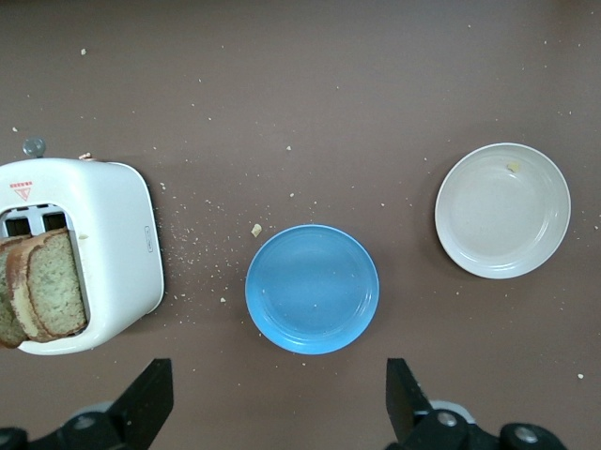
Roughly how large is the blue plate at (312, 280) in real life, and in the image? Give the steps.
Actual span ≈ 19.7 cm
Edges: (246, 289), (378, 289)
Span in pixels = 378 − 246 = 132 px
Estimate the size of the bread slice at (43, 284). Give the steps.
Actual span ≈ 10.3 cm
Edges: (33, 237), (55, 339)
Span in pixels = √((55 − 33)² + (339 − 237)²) = 104 px
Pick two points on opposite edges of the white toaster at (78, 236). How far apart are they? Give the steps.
Actual span ≈ 21.0 cm
Edges: (66, 160), (97, 346)
Span in pixels = √((97 − 66)² + (346 − 160)²) = 189 px
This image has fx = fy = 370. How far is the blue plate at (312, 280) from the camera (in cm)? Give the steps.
Depth = focal length × actual span / span in pixels = 370 × 19.7 / 132 = 55.2 cm
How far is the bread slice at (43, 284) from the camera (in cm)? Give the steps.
Depth = focal length × actual span / span in pixels = 370 × 10.3 / 104 = 36.6 cm
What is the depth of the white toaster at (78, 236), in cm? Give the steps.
Depth = focal length × actual span / span in pixels = 370 × 21.0 / 189 = 41.1 cm
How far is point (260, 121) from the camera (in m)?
0.536
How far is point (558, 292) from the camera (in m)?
0.558
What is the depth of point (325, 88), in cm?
53.0
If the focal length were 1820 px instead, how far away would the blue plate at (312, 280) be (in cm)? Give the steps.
Depth = focal length × actual span / span in pixels = 1820 × 19.7 / 132 = 271.6 cm
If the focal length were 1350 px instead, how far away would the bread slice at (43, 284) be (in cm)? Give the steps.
Depth = focal length × actual span / span in pixels = 1350 × 10.3 / 104 = 133.7 cm
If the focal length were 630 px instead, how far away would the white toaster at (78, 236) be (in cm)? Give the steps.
Depth = focal length × actual span / span in pixels = 630 × 21.0 / 189 = 70.0 cm
